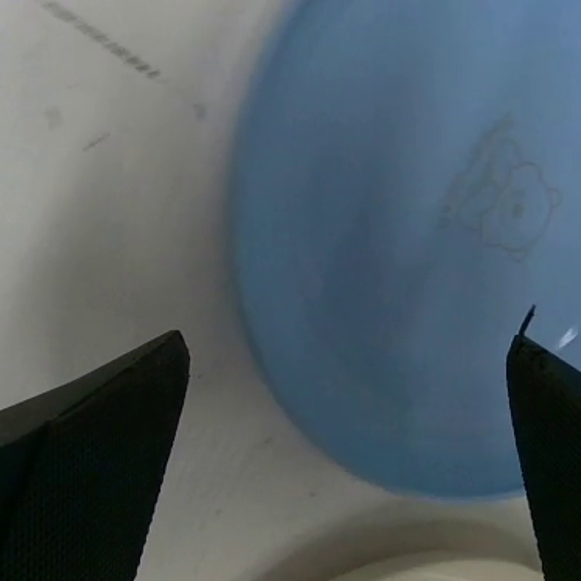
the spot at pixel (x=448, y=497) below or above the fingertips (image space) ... Below.
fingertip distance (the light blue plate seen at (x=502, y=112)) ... 0.110m.
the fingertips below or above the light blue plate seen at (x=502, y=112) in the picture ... Below.
